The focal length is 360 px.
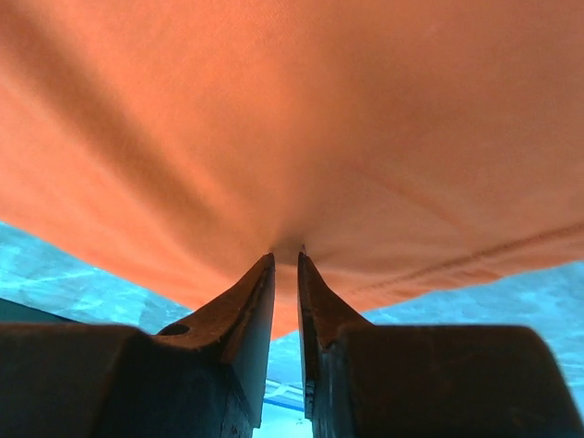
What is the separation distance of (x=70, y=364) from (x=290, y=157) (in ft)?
0.277

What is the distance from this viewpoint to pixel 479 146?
9.9cm

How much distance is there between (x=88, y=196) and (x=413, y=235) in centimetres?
11.9

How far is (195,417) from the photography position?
55 millimetres

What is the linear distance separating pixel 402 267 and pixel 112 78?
0.403 ft

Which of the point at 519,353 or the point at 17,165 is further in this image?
the point at 17,165

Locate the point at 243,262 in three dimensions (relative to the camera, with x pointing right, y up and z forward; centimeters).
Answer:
(-2.1, -1.9, 16.0)

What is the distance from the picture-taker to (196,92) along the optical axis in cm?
9.3

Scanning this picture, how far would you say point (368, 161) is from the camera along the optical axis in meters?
0.108

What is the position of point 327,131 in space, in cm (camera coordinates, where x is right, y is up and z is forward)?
(1.0, 2.4, 10.0)

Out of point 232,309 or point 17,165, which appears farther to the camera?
point 17,165

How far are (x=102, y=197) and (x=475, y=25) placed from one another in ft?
0.409

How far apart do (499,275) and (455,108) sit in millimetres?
94

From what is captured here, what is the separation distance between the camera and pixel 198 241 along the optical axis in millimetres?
148

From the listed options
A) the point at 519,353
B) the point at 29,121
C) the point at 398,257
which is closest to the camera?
the point at 519,353

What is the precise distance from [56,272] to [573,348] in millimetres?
303

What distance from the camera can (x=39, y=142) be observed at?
11.1cm

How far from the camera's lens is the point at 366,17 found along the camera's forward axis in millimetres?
74

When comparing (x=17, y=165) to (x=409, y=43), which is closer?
(x=409, y=43)

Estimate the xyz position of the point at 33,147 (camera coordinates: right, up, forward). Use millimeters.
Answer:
(-80, 22, 113)

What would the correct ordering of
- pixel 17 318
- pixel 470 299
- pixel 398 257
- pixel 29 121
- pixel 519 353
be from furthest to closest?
pixel 17 318 → pixel 470 299 → pixel 398 257 → pixel 29 121 → pixel 519 353

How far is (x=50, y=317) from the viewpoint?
24.1cm

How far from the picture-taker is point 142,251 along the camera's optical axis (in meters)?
0.159
